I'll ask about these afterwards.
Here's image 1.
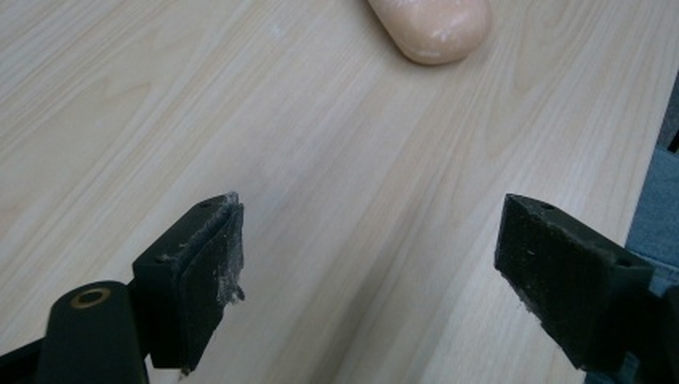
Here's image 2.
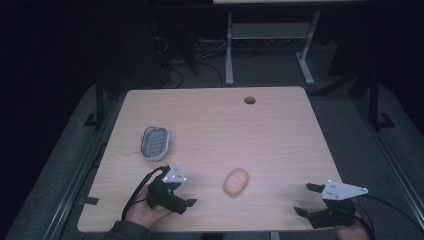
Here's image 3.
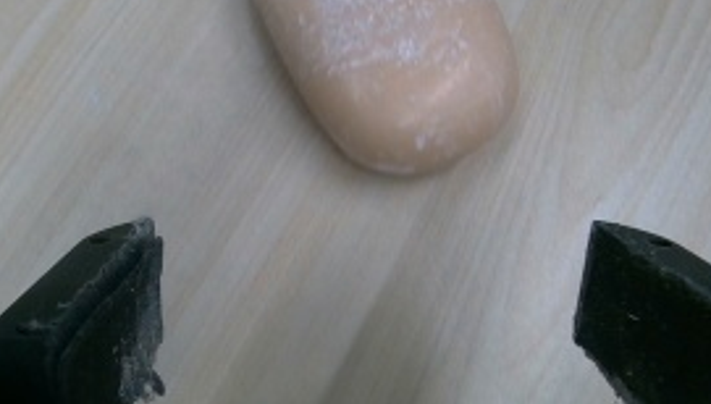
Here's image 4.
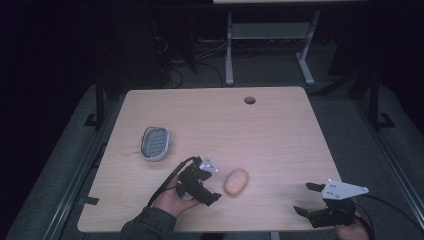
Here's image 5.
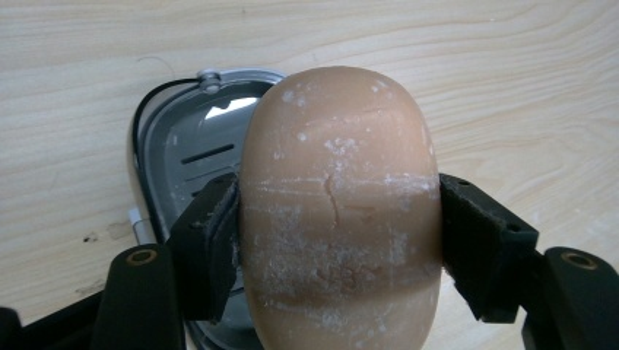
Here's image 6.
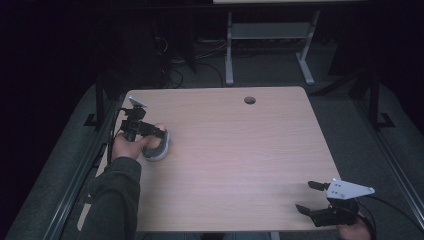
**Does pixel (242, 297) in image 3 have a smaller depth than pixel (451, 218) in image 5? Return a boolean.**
false

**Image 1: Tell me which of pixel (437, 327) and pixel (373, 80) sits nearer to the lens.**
pixel (437, 327)

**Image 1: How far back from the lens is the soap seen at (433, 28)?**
about 17cm

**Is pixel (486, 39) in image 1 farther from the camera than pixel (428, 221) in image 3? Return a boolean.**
true

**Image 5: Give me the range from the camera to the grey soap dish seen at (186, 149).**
about 15cm

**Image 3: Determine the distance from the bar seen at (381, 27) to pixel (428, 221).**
about 5cm

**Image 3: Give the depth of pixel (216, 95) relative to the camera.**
about 16cm

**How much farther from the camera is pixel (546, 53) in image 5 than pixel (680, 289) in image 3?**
21cm

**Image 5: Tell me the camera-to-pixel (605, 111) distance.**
about 30cm

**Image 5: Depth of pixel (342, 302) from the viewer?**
about 8cm

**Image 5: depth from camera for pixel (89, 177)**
about 16cm

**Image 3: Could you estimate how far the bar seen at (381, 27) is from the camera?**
about 14cm

